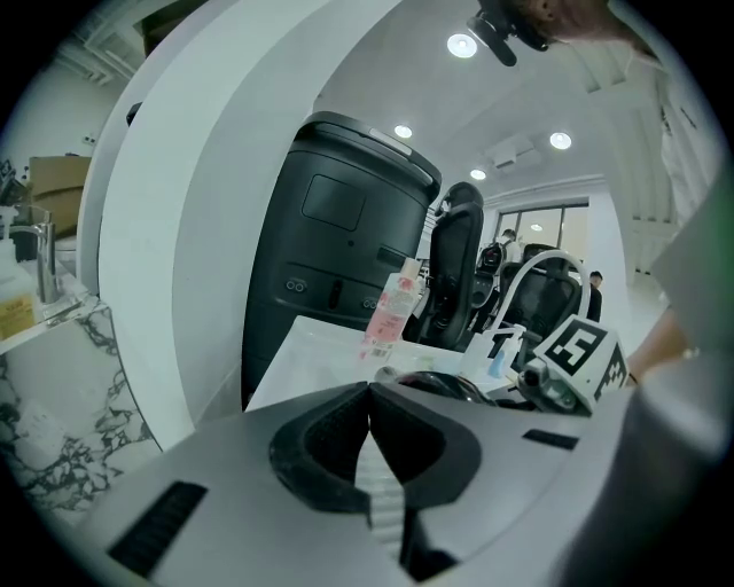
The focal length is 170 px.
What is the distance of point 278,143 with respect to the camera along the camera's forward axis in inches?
10.10

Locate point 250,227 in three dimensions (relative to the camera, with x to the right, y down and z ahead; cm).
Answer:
(-23.6, -13.5, 29.7)

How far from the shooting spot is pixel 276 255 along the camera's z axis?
1.416 ft

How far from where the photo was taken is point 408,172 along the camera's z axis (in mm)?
470

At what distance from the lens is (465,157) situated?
4.173 metres

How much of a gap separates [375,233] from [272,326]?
41.2 cm

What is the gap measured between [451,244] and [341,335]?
0.642m

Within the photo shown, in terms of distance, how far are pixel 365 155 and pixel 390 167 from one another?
85mm

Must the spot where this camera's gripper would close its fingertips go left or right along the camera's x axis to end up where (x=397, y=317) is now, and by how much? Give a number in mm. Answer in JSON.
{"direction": "right", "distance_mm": 47}

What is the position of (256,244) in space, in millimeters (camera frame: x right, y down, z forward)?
(-257, -115, 351)

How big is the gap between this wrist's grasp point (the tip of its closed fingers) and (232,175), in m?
0.310

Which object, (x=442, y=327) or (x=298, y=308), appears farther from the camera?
(x=442, y=327)

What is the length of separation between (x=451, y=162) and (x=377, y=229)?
642.7 centimetres

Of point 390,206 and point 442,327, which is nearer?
point 390,206

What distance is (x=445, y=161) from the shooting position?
459.4cm

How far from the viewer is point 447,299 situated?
2.396 feet

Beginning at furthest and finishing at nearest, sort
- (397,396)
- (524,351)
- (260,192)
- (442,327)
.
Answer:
(524,351), (442,327), (260,192), (397,396)

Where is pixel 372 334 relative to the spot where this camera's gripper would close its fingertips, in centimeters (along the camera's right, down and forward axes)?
(0.0, 2.4, 22.0)

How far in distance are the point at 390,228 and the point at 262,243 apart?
378 mm

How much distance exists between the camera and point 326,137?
37.9 centimetres

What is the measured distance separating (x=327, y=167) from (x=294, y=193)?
116mm

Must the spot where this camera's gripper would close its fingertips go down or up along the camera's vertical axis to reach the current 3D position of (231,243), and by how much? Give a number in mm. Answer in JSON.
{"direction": "up", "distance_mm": 141}

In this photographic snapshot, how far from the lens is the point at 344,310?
0.531 metres

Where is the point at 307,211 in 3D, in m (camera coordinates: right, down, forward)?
(-0.160, -0.223, 0.425)

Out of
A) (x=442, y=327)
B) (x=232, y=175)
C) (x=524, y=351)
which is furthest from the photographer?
(x=524, y=351)

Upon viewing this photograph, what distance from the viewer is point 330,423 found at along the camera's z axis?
0.220 feet

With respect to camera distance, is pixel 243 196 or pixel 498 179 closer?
pixel 243 196
